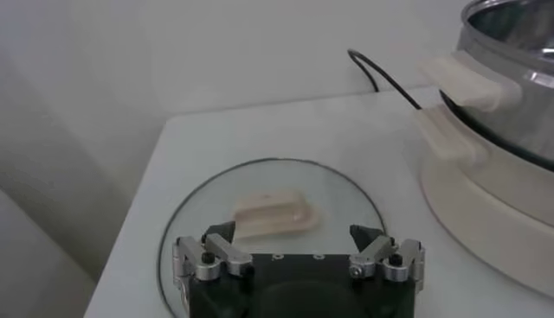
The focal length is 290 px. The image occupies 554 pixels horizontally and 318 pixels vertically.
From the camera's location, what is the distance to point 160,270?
329mm

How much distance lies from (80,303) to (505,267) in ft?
2.705

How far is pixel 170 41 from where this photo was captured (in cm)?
50.3

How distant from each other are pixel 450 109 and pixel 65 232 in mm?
951

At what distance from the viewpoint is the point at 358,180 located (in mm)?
410

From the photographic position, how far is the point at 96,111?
573mm

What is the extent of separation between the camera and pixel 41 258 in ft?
1.890

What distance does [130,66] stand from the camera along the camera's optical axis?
0.524 m

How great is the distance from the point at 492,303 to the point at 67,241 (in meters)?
0.980

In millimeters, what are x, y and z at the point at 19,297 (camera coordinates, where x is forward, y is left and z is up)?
(524, 480, -255)

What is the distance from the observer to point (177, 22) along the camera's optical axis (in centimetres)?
48.5

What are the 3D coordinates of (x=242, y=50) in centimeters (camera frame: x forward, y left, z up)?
(52.4, 6.6, 20.2)

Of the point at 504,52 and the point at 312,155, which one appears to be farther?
the point at 312,155

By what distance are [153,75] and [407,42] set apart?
1.599 feet

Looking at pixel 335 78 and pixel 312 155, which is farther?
pixel 335 78

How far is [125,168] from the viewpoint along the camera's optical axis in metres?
0.665

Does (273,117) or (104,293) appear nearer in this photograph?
(104,293)

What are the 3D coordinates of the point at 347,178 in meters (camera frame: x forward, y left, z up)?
(0.407, -0.098, -0.026)

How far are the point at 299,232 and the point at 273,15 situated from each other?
14.53 inches

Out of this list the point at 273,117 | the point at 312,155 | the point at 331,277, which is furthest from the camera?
the point at 273,117

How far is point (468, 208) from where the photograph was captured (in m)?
0.292

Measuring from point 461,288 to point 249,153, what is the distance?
1.089 ft

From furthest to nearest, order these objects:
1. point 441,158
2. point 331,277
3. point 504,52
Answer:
point 441,158 → point 504,52 → point 331,277
